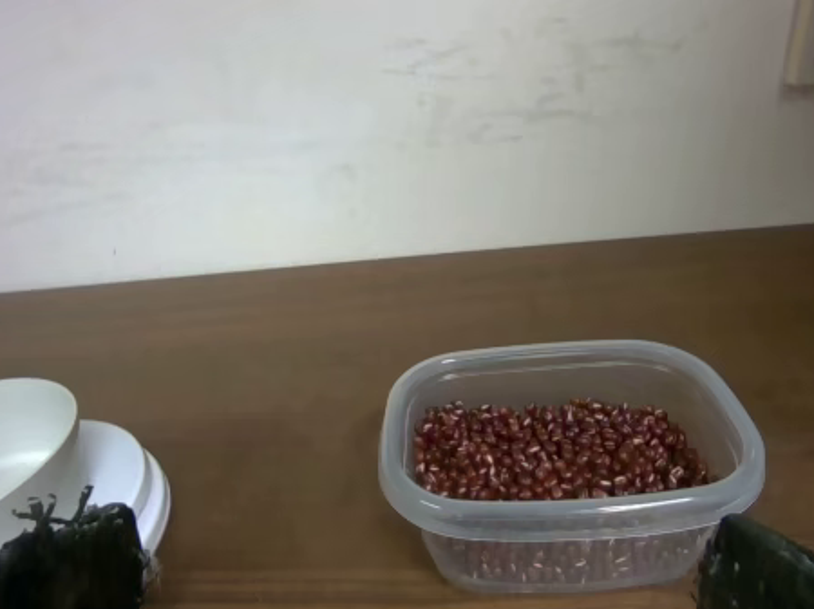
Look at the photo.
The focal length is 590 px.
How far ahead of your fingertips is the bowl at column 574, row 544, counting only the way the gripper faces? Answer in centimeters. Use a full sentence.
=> The fingertips would come level with the bowl at column 574, row 544 after a forward move of 10.6 centimeters.
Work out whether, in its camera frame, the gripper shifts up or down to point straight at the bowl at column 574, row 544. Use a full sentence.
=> For the jaws to point directly at the bowl at column 574, row 544, the camera frame direction is down.
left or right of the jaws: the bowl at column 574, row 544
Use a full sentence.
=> From the hand's current position, the bowl at column 574, row 544 is to the right.
